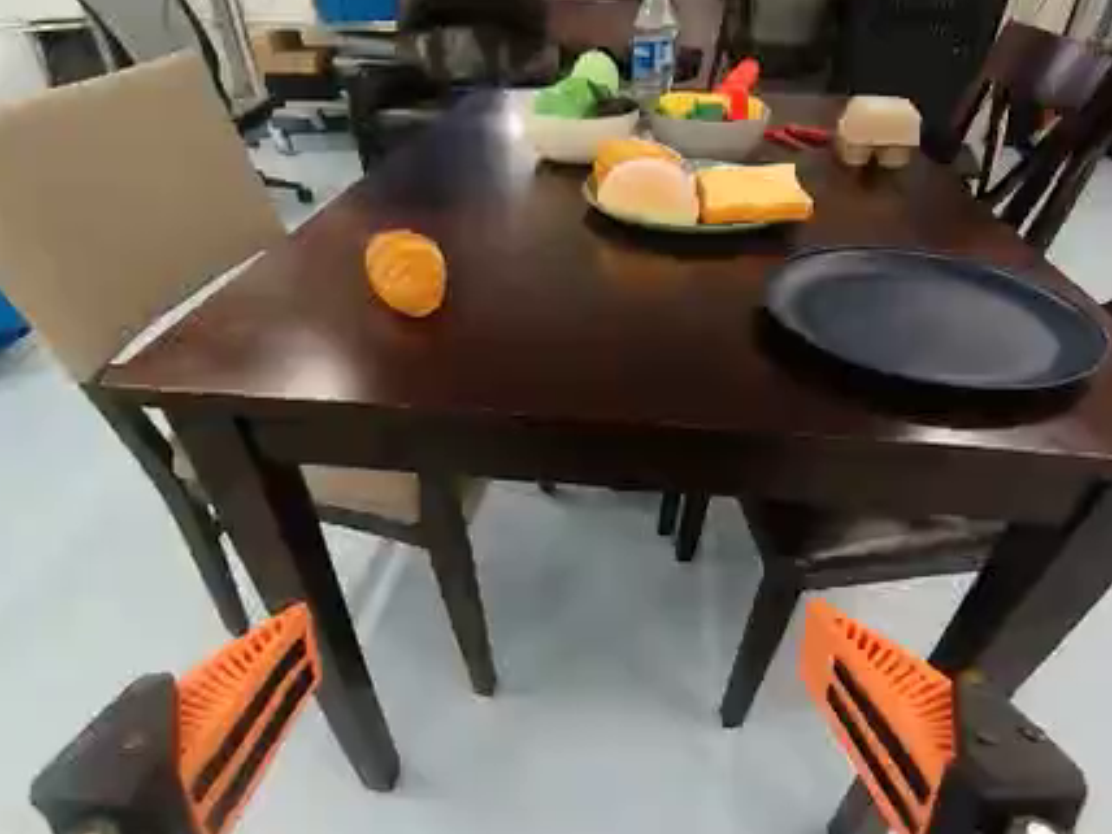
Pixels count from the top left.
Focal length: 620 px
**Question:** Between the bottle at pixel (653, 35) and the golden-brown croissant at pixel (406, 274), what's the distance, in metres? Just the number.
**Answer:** 0.657

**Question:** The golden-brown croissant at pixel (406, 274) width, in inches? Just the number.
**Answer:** 2.7

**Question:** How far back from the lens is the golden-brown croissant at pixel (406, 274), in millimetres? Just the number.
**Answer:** 514

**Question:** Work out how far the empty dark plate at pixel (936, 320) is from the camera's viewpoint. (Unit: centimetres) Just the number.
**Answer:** 50.6

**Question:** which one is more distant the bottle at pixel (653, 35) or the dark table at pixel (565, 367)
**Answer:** bottle

